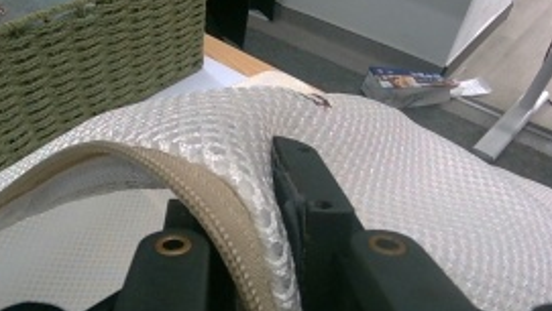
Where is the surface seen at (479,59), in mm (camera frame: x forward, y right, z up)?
(1794, 761, 363)

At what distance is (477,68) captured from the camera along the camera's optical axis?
1.752 metres

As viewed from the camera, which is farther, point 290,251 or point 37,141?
point 37,141

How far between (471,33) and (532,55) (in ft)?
1.129

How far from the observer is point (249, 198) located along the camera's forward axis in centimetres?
8.7

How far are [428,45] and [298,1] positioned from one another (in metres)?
0.532

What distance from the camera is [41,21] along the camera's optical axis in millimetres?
295

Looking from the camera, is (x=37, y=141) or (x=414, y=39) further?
(x=414, y=39)

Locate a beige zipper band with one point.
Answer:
[231,220]

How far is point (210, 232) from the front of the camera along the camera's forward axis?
78 millimetres

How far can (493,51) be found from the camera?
1848mm

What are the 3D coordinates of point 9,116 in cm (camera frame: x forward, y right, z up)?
(30.8, -20.1, 2.9)

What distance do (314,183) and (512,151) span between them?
1523mm

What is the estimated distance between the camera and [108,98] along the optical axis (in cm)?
37.9

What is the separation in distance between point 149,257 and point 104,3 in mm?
315

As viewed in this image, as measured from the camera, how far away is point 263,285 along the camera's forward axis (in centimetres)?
7.8

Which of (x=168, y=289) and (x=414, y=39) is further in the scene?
(x=414, y=39)

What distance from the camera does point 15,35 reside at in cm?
28.3
